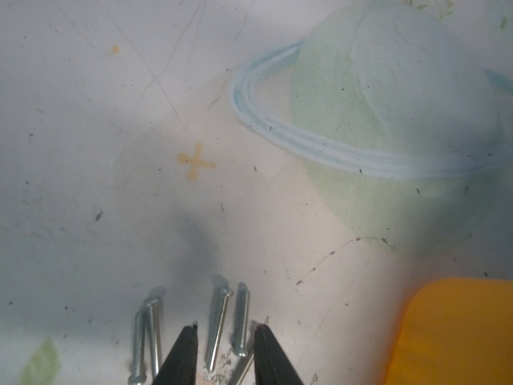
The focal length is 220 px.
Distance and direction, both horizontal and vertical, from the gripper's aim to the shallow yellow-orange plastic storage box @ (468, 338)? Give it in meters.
Translate 0.122 m right and 0.016 m down.
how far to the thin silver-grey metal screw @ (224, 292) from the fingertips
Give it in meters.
Around 0.033 m, I'd say.
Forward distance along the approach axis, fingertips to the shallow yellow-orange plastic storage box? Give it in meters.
Still 0.006 m.
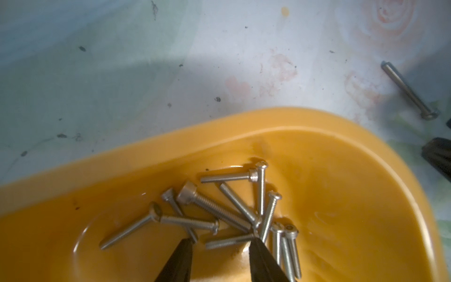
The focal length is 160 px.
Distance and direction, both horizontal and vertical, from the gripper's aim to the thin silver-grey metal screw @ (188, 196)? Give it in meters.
Translate 0.019 m left and 0.025 m up.
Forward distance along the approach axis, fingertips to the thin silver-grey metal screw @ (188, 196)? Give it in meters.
Still 0.008 m.
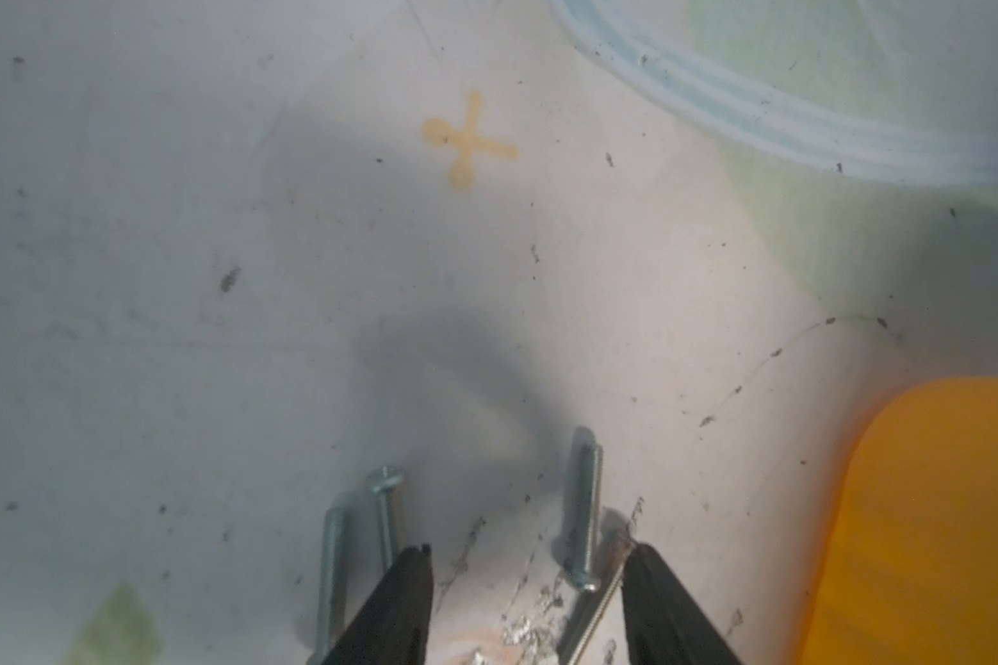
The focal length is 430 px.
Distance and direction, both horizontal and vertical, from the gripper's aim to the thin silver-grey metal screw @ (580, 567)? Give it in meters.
Translate 0.014 m right and 0.020 m down.
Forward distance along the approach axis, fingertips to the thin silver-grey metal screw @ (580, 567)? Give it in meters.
Still 0.010 m.
